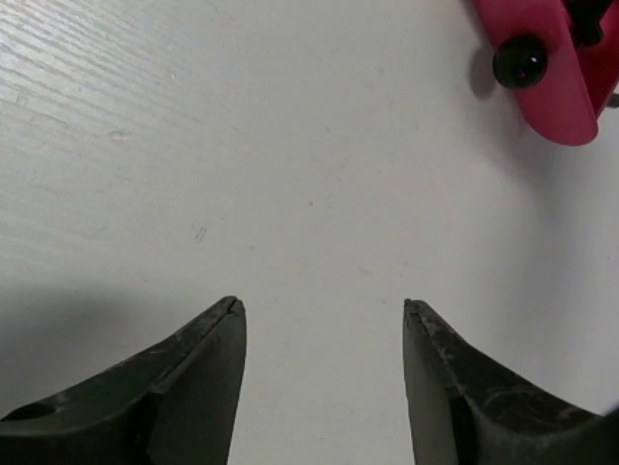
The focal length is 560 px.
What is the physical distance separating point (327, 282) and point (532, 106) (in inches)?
7.49

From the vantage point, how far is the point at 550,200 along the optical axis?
427mm

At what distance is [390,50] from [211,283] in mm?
144

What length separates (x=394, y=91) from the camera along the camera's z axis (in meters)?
0.284

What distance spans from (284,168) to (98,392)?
0.170m

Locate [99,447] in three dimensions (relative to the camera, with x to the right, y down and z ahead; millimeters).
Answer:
(-23, 24, 63)

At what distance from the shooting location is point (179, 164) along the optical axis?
212mm

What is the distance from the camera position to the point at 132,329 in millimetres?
211

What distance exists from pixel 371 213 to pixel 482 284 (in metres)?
0.132

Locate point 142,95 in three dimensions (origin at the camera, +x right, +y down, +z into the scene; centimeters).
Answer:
(-5.7, -4.7, 19.9)

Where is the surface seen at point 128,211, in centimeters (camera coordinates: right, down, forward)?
(-6.4, -0.7, 20.2)

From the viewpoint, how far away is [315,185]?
260 mm

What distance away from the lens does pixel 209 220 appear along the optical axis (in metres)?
0.225

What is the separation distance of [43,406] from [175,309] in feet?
0.472

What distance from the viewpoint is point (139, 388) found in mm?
87

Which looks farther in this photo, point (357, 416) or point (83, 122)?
point (357, 416)

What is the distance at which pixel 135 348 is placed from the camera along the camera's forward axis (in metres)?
0.213

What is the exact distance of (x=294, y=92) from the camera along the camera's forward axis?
24.2 centimetres

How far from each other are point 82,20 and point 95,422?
15.1cm

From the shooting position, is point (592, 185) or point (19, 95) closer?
point (19, 95)

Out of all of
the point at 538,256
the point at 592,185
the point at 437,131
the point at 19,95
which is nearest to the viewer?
the point at 19,95

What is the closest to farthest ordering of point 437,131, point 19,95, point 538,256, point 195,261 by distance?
1. point 19,95
2. point 195,261
3. point 437,131
4. point 538,256

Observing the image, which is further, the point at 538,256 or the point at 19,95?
the point at 538,256
